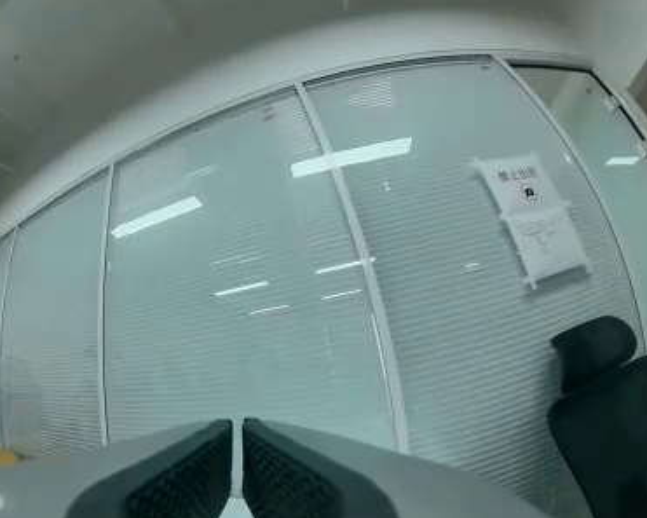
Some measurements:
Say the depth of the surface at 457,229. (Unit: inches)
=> The surface at 457,229 sits about 37.7 in away.
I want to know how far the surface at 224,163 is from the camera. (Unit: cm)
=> The surface at 224,163 sits about 111.7 cm away.
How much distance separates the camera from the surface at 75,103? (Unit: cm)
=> Close to 155.6 cm.
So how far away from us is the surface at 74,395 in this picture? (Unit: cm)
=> 75.9 cm from the camera.
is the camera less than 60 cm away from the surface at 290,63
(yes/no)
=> no
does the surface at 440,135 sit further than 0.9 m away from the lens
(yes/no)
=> yes
